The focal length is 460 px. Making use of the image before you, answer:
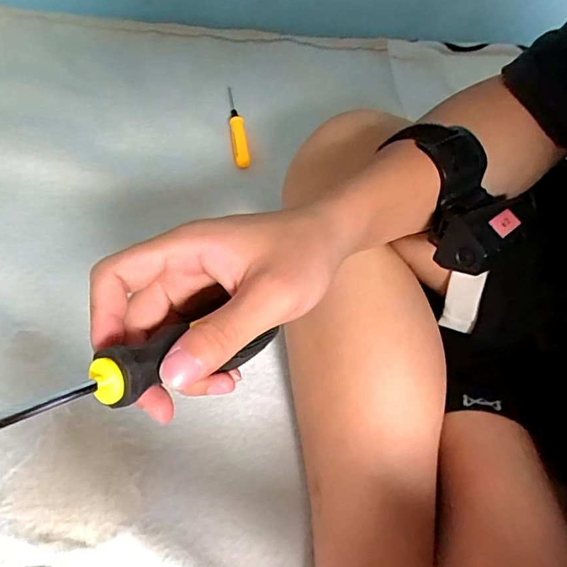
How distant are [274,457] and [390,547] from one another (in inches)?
3.85

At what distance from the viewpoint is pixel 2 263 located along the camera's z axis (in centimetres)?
39.4

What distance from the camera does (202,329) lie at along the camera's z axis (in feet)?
0.61

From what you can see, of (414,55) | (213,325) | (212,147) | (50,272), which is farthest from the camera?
(414,55)

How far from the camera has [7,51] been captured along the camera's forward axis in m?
0.53

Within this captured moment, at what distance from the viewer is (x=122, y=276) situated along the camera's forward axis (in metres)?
0.19

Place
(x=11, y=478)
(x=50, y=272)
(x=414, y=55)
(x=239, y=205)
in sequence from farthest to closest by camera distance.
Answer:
(x=414, y=55), (x=239, y=205), (x=50, y=272), (x=11, y=478)

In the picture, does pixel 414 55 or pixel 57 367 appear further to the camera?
pixel 414 55

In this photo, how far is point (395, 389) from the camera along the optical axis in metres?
0.32

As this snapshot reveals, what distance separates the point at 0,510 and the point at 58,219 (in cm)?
25.0

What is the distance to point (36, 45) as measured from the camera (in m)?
0.55

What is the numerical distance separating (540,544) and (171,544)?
221 millimetres

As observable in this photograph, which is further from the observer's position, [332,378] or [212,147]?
[212,147]

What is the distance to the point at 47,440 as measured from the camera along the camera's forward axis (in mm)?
326

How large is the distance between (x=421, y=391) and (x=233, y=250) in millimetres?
186

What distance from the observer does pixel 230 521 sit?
326mm

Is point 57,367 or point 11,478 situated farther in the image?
point 57,367

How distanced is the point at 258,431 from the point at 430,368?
13.5cm

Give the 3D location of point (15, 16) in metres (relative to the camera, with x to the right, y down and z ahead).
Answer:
(-0.345, -0.344, 0.556)

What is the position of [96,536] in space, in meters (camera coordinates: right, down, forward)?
(-0.121, 0.163, 0.301)

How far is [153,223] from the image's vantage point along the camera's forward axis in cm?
44.2

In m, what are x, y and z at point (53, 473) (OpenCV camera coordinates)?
(-0.158, 0.130, 0.316)
